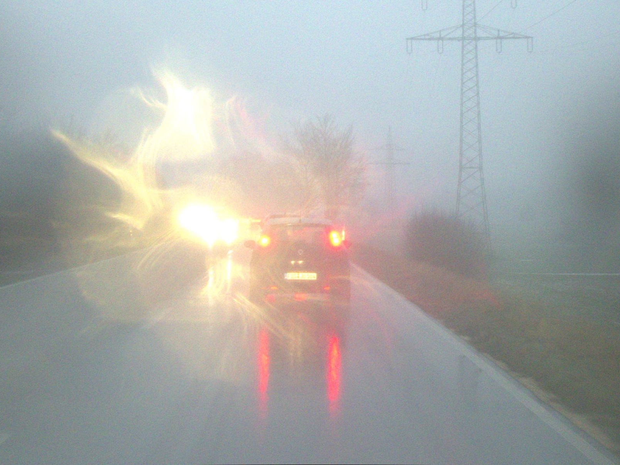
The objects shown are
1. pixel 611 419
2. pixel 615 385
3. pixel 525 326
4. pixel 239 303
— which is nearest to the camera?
pixel 611 419

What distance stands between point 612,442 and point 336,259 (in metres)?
11.7

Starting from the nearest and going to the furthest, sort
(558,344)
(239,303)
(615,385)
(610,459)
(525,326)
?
1. (610,459)
2. (615,385)
3. (558,344)
4. (525,326)
5. (239,303)

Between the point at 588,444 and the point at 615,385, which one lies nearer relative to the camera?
the point at 588,444

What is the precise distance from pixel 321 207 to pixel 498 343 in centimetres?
619

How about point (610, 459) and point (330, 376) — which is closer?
point (610, 459)

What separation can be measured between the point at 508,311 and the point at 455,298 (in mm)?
2322

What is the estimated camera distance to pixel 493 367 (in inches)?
539

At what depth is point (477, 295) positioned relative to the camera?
22.0 metres

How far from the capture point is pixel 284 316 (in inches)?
816

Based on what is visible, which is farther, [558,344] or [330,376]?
[330,376]

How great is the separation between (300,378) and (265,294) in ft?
4.72

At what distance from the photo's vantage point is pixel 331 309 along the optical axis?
67.9ft

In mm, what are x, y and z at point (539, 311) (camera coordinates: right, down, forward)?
(3019, 1034, 17437)

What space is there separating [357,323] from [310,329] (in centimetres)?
74

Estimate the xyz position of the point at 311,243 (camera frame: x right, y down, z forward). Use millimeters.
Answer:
(30, 169, 20832)

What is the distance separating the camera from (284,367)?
20.6 metres

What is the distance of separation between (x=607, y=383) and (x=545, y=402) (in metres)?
1.12

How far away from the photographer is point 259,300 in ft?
68.0

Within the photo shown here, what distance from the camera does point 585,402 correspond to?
414 inches

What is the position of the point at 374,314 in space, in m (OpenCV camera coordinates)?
(1.00, 1.28, 20.72)

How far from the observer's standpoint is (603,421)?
10.0 meters

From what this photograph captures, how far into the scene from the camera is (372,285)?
20734 mm
